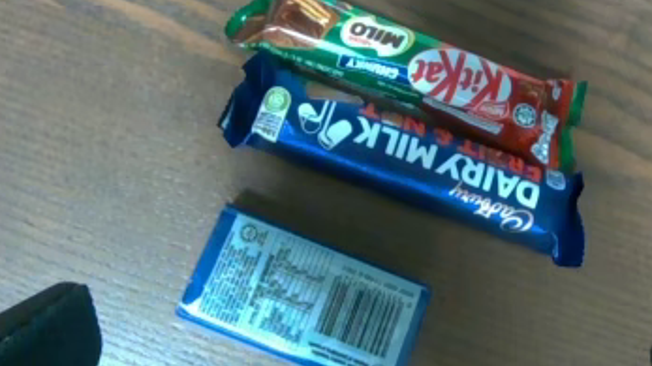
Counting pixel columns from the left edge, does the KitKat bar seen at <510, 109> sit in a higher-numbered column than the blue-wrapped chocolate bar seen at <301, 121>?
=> yes
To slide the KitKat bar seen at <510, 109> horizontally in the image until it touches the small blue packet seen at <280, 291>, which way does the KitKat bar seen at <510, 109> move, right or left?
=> left
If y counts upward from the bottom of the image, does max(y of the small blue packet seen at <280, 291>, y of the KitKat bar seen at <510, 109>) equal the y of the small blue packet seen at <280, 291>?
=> no
